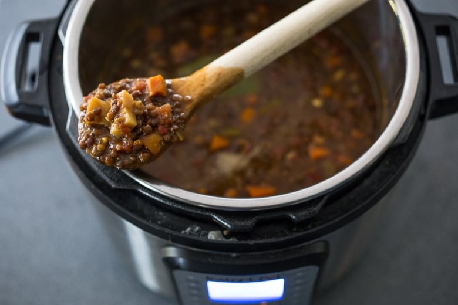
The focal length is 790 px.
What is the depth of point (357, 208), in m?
0.465
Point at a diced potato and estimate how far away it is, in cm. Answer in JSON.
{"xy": [124, 115], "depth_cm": 43.4}
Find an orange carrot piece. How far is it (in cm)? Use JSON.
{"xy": [261, 190], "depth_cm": 56.1}
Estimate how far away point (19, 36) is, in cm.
52.6
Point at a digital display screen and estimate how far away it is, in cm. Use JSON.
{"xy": [246, 291], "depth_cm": 49.8}
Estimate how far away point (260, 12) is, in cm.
66.7
